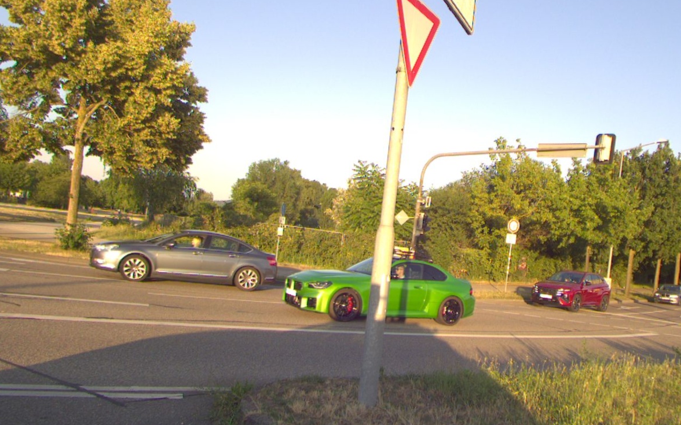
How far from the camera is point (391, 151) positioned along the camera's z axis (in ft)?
15.7

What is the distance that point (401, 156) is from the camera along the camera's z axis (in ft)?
15.9

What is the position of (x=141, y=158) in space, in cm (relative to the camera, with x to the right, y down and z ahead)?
(-669, -174, 2053)

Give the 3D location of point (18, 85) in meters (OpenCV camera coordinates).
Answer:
(-10.45, -3.95, 20.32)

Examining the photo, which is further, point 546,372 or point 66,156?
point 66,156

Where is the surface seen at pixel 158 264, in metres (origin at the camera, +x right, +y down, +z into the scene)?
(-4.53, 1.29, 14.92)

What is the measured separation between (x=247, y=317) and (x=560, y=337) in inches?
281

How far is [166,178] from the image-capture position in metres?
50.2

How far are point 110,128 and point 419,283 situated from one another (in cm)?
1311

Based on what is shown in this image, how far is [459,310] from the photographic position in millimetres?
13200

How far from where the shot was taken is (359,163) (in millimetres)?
32975

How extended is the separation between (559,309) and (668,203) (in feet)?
67.4

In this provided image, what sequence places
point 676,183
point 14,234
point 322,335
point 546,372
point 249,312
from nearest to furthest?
point 546,372 → point 322,335 → point 249,312 → point 14,234 → point 676,183

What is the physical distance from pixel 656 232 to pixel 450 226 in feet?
55.0

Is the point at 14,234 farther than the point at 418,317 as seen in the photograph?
Yes

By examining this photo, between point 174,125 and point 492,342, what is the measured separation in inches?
542

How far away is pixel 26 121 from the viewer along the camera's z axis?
70.1ft

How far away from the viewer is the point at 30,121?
21560 millimetres

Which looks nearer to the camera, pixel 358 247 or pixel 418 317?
pixel 418 317

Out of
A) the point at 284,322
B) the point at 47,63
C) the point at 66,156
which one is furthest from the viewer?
the point at 66,156

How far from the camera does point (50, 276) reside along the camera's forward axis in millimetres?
14097

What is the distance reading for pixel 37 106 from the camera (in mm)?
21901

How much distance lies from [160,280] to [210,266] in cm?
127
